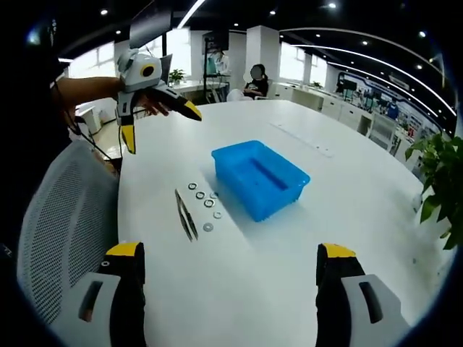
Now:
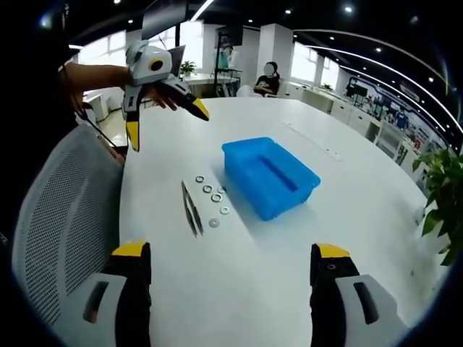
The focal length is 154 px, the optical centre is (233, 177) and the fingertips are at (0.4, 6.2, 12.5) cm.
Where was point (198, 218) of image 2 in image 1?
[192, 223]
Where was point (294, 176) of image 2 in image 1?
[284, 176]
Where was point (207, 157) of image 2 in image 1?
[199, 165]
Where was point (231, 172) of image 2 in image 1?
[223, 177]
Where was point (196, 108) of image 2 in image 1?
[188, 109]
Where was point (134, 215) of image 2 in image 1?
[132, 227]
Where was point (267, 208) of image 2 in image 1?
[259, 210]
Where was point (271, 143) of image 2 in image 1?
[260, 146]
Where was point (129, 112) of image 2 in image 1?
[124, 116]
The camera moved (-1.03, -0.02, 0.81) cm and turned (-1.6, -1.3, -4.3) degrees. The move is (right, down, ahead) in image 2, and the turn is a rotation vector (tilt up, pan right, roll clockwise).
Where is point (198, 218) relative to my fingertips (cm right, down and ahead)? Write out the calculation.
In image 1: (192, 223)
Lens distortion: small
With the camera's turn undone = (192, 223) rotated by (1.6, 1.3, 4.3) degrees = (193, 215)
Parallax in x = 193 - 198 = -5 px, too small to triangulate
Depth ≈ 23.0 cm
Right of the camera ≈ -5.4 cm
Down from the camera ≈ 6.4 cm
Offset = (right, down, depth) - fingertips = (-5.4, 6.4, 23.0) - (0.4, 6.2, 12.5) = (-5.8, 0.2, 10.5) cm
Between the fingers? no
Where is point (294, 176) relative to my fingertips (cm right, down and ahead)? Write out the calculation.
In image 1: (284, 176)
Lens distortion: small
With the camera's turn undone = (284, 176) rotated by (1.6, 1.3, 4.3) degrees = (288, 176)
Parallax in x = 288 - 294 = -6 px, too small to triangulate
Depth ≈ 29.0 cm
Right of the camera ≈ 12.3 cm
Down from the camera ≈ -0.3 cm
Offset = (right, down, depth) - fingertips = (12.3, -0.3, 29.0) - (0.4, 6.2, 12.5) = (11.9, -6.5, 16.5) cm
Between the fingers? no
